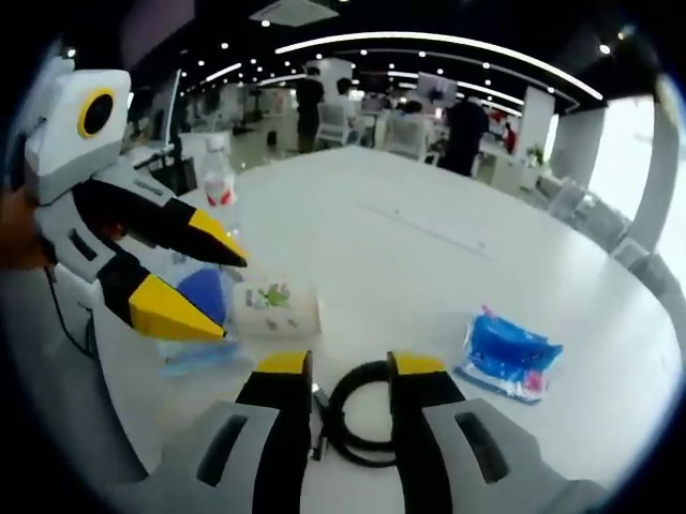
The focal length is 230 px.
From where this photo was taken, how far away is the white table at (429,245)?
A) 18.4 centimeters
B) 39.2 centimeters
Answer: B
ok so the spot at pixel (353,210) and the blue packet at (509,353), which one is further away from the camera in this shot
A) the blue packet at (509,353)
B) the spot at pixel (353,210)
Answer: B
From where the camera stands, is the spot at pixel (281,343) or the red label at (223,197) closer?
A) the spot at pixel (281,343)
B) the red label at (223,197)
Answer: A
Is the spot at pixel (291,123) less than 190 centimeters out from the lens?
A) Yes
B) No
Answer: B
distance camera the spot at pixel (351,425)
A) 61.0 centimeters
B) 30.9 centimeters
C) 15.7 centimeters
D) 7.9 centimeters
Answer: C
